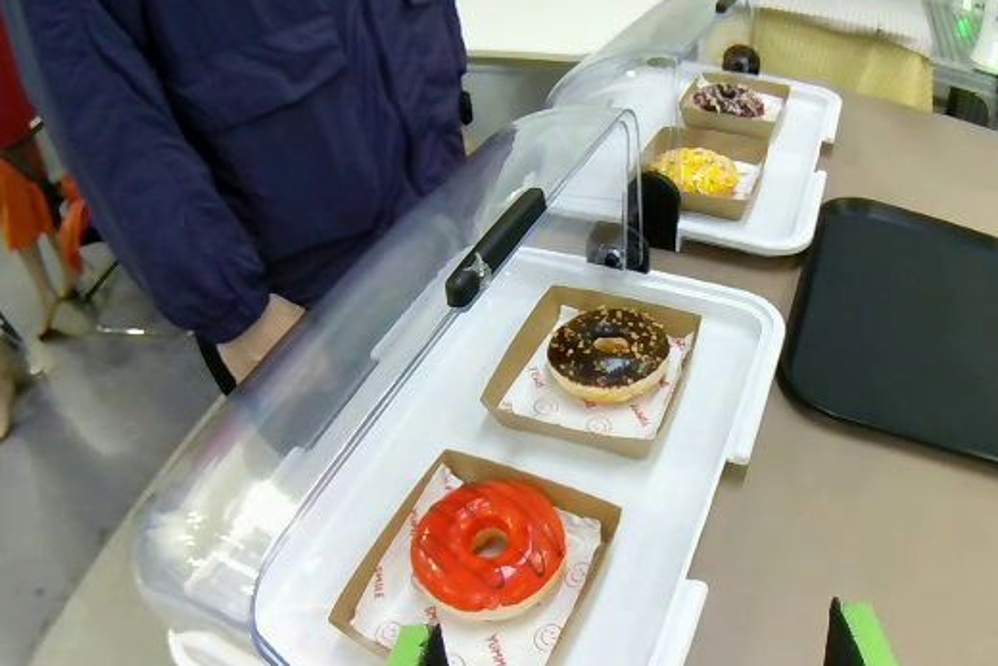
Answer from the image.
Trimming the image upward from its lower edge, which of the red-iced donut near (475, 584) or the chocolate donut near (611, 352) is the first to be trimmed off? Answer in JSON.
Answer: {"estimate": "the red-iced donut"}
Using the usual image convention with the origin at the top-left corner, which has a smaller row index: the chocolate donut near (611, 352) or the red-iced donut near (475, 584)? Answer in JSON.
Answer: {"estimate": "the chocolate donut"}
